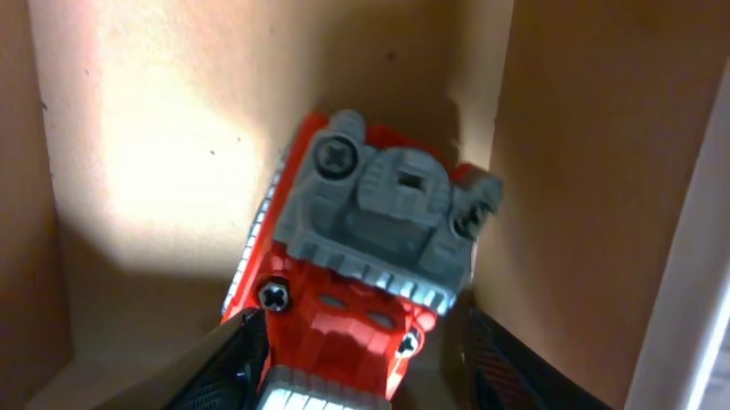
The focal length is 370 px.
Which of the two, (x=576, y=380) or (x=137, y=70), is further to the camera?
(x=137, y=70)

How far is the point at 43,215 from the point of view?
0.14 meters

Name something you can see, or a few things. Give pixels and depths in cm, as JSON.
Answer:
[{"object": "brown wall", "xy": [582, 171], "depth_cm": 10.0}, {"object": "toy", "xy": [371, 228], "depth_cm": 10.0}]

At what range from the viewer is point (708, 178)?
0.07m

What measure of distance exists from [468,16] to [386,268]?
10.4cm

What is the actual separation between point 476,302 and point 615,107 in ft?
0.35

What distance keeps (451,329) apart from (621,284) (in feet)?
0.34

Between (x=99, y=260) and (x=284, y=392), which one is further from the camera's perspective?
(x=99, y=260)

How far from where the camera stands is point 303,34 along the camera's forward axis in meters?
0.14

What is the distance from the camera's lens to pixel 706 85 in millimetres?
67

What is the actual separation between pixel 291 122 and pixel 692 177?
0.12 meters

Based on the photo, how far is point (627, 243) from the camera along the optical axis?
0.08 m

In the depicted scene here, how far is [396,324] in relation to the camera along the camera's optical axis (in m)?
0.10

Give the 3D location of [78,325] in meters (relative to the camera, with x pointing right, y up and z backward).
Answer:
(-0.125, -0.054, -0.162)

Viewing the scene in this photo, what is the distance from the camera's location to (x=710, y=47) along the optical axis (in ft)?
0.22

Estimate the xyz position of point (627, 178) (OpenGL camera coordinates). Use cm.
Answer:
(6.1, 0.6, -8.4)

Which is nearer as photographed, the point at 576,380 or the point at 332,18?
the point at 576,380

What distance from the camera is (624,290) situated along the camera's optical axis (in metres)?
0.08
